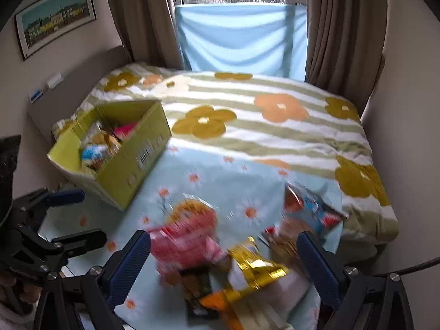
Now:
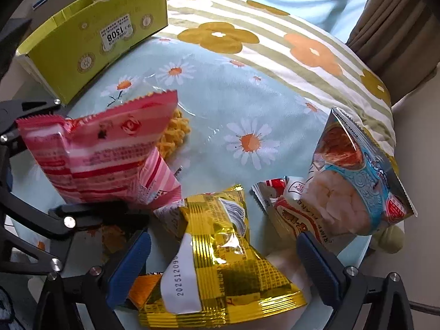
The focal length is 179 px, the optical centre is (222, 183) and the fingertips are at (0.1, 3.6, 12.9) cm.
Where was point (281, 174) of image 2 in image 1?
[271, 223]
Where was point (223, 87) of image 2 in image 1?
[226, 182]
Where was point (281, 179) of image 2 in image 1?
[272, 226]
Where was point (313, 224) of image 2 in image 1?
[290, 243]
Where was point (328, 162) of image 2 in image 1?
[287, 213]
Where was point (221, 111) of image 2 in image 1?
[230, 199]
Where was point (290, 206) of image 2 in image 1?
[277, 239]
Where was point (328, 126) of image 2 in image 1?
[286, 194]
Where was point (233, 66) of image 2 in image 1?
[227, 164]
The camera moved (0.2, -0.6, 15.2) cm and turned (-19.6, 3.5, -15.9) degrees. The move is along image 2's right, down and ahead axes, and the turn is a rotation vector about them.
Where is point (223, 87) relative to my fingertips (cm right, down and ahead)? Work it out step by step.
Same point in image 1: (226, 182)
Lens distortion: too large to triangulate
Depth: about 20.3 cm
Right of the camera: about 0.1 cm
Down from the camera: about -12.0 cm
From the fingertips = (right, down, depth) - fingertips = (0.1, -12.0, 20.3) - (0.1, 3.6, 12.9) = (0.0, -15.6, 7.4) cm
Between the fingers? no
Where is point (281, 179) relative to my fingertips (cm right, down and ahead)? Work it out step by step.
Same point in image 1: (272, 226)
Lens distortion: small
Without the rotation = (272, 226) rotated by (19.6, -3.5, 15.9) degrees = (254, 174)
Parallax in x = 254 - 281 = -27 px
Pixels from centre = 254 - 222 = 32 px
Depth = (focal length * move right - pixels from centre * move ahead) / parallax = (179 * 0.2 - 32 * 15.2) / (-27) = (35.8 - 486.4) / (-27) = -450.6 / (-27) = 16.7 cm
Right of the camera: about 5.7 cm
Down from the camera: about -0.4 cm
From the fingertips = (right, down, depth) - fingertips = (5.7, -0.4, 16.7) - (0.1, 3.6, 12.9) = (5.6, -4.0, 3.8) cm
Between the fingers? no
